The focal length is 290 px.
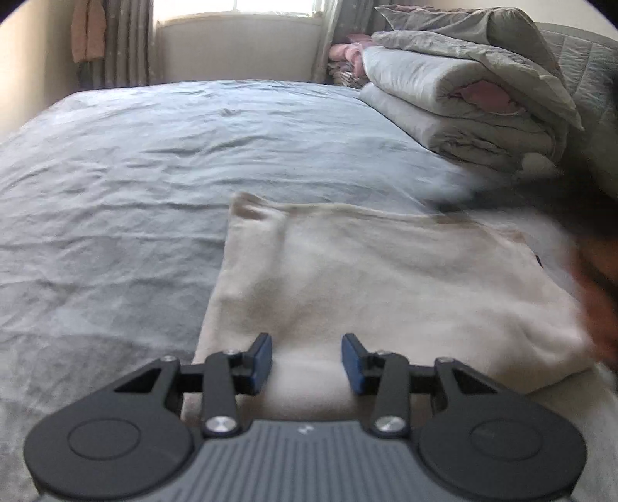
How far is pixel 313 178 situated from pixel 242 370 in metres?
0.304

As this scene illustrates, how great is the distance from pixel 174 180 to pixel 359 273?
25.8cm

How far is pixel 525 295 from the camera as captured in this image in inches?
9.01

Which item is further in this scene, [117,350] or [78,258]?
[78,258]

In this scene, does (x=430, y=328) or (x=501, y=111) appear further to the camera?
(x=501, y=111)

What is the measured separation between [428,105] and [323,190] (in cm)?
41.9

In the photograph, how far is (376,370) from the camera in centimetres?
10.6

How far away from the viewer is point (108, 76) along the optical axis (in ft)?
4.847

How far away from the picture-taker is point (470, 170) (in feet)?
1.642

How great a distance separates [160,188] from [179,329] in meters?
0.212

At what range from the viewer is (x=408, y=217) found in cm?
30.1

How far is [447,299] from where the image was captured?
0.214m

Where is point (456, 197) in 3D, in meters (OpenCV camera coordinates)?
(0.233, -0.113, 0.389)

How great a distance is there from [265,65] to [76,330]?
7.556ft

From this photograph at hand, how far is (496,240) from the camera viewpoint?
28.8 centimetres

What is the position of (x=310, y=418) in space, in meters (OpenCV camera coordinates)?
(0.003, 0.067, 0.119)

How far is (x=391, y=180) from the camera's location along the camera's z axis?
38.9 centimetres

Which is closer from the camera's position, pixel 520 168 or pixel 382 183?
pixel 382 183

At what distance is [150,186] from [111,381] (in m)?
0.253

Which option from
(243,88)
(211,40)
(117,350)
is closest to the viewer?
(117,350)

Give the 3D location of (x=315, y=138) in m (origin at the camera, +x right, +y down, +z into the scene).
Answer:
(0.020, -0.244, 0.490)

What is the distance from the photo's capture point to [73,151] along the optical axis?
0.402m

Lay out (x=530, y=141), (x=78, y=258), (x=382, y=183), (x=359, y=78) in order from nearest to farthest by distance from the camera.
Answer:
1. (x=78, y=258)
2. (x=382, y=183)
3. (x=530, y=141)
4. (x=359, y=78)
